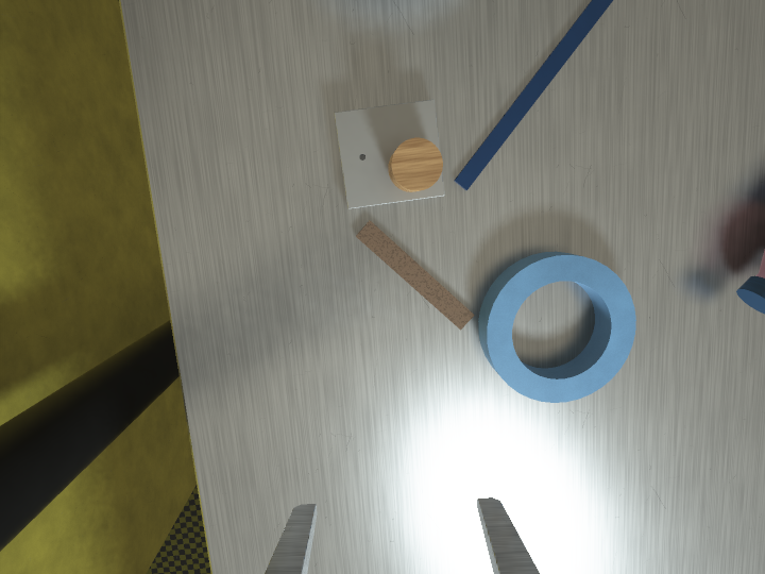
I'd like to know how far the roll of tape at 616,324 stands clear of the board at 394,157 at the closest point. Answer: About 3.0 in.
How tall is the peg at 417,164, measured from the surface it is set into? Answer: About 1.2 in.
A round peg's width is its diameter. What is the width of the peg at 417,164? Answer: About 1.3 in.
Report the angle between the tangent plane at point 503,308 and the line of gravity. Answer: About 90 degrees.
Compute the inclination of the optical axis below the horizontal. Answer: About 79 degrees.
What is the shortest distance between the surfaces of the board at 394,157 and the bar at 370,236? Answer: About 0.4 in.
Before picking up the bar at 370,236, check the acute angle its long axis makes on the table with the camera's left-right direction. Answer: About 42 degrees.
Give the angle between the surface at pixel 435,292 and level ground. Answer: About 0 degrees.
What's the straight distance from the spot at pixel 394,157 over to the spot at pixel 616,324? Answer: About 8.2 in.
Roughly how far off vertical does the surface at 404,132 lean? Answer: About 90 degrees.
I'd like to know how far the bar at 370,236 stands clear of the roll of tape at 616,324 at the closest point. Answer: About 0.2 in.
